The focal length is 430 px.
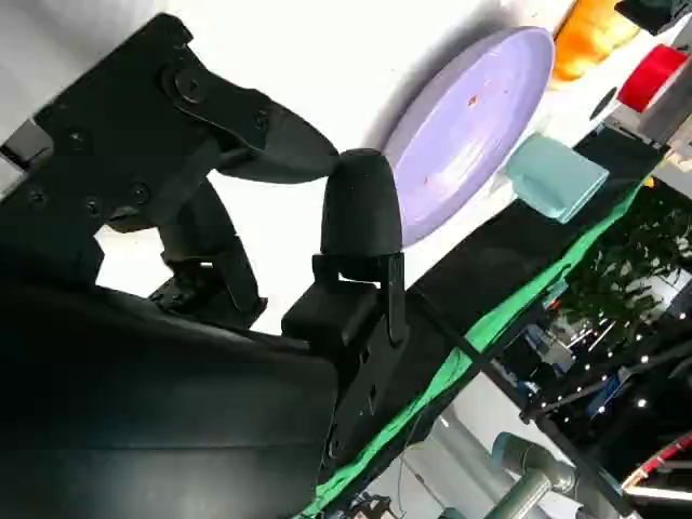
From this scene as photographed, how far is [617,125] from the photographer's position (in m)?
1.027

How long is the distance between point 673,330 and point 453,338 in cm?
440.1

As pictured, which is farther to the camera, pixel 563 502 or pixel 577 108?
pixel 563 502

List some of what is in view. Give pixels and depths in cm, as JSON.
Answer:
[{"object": "roll", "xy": [588, 34], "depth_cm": 33.9}, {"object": "plate", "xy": [476, 120], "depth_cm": 35.4}, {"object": "mug", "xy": [554, 178], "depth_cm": 48.3}]

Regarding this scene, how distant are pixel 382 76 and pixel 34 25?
164 millimetres

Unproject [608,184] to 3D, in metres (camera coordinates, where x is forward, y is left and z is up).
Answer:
(0.955, -0.595, 0.181)

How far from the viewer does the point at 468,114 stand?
1.110ft

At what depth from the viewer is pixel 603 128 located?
1008 millimetres

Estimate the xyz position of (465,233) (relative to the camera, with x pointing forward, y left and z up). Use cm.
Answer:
(61.0, -17.1, 4.4)

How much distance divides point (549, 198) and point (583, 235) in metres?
0.531

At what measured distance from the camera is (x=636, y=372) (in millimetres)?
4289

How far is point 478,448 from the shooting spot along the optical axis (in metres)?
1.547

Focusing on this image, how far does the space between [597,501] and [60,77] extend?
5.609ft

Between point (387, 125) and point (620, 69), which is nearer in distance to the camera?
point (387, 125)

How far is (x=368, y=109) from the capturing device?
0.249 metres

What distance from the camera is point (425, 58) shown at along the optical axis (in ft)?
0.828

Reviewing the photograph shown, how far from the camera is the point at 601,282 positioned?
3272 mm

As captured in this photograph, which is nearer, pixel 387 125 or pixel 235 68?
pixel 235 68
